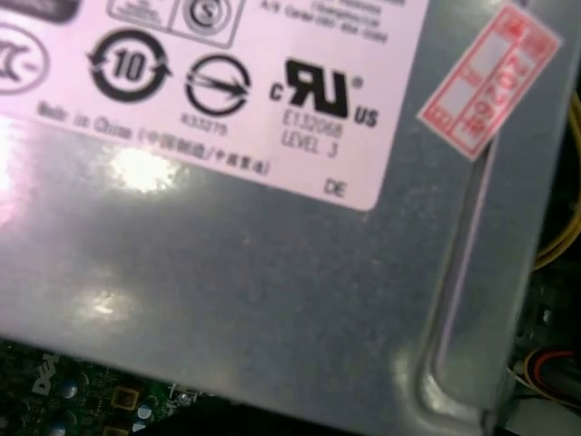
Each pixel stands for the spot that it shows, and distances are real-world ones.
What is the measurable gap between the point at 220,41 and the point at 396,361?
0.034 meters

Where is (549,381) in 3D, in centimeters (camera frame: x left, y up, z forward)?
(-11.2, -6.8, 15.3)

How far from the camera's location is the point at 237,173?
0.033m

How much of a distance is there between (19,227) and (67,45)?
0.017m

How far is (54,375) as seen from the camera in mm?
168

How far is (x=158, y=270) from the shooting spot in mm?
32

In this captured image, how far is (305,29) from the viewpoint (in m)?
0.034

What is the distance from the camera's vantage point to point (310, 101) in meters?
0.033

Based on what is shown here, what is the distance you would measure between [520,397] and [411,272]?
0.209 meters

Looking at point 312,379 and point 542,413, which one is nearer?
point 312,379

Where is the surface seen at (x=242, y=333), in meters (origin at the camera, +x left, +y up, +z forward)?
(0.004, -0.010, 0.032)

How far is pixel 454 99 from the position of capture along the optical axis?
0.034 metres

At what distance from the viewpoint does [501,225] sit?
0.034 metres

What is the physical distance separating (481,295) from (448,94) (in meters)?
0.019

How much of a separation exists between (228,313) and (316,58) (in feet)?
0.082

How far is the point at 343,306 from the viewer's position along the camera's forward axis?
1.29 inches

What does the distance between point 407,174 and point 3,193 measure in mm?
37

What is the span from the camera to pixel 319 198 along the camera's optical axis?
0.033 m

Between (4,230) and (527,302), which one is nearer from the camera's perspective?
(4,230)

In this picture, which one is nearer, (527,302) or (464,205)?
(464,205)

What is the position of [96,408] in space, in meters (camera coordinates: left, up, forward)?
(0.092, -0.088, 0.168)
